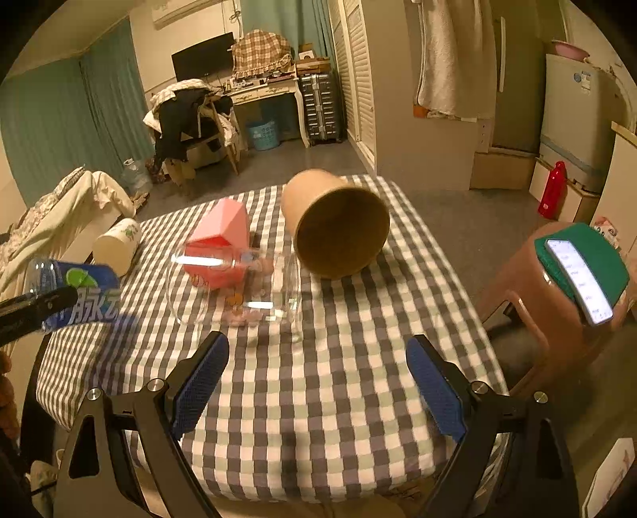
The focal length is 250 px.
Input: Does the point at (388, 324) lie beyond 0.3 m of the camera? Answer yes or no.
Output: No.
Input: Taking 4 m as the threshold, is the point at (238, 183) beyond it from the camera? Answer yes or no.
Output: No.
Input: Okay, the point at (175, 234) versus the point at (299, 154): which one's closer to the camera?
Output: point at (175, 234)
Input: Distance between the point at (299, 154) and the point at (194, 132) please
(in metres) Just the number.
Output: 0.99
